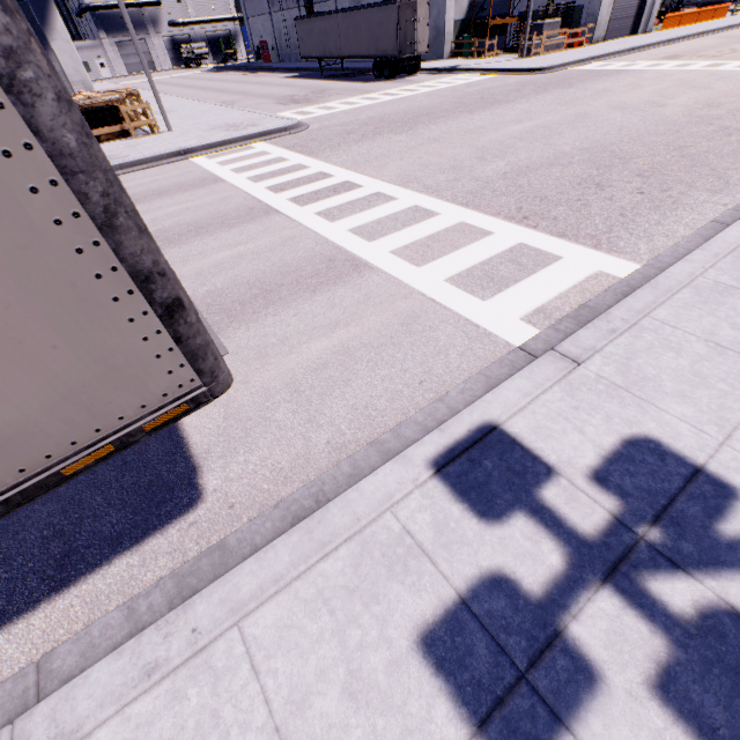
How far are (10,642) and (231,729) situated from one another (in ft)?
6.38

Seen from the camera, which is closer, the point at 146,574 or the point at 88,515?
the point at 146,574

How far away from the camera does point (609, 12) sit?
28.6 meters

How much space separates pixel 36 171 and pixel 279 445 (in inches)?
112

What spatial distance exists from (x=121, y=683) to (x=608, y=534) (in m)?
3.27

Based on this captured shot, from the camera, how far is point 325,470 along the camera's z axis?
3.50 meters

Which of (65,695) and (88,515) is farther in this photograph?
(88,515)

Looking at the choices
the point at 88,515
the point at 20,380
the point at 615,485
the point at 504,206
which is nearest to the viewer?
the point at 20,380

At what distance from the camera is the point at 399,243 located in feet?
22.6

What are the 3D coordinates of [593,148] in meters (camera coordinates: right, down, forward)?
(6.13, -6.07, 10.14)

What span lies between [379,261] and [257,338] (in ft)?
8.56

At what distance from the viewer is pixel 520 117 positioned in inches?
542

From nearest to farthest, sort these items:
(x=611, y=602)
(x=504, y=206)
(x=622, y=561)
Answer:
(x=611, y=602), (x=622, y=561), (x=504, y=206)

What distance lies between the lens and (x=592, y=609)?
7.52 ft

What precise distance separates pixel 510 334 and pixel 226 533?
151 inches

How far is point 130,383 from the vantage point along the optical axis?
1.93 metres

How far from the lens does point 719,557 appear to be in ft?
8.00

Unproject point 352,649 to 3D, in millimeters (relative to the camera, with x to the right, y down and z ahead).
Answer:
(-109, 1701, 2254)

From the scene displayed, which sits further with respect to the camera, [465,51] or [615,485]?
[465,51]

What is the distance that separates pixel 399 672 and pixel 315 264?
5859mm

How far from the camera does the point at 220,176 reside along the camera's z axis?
11.5 meters

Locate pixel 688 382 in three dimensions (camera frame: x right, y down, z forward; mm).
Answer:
(3049, 116, 3541)

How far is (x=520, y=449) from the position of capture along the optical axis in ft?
10.4
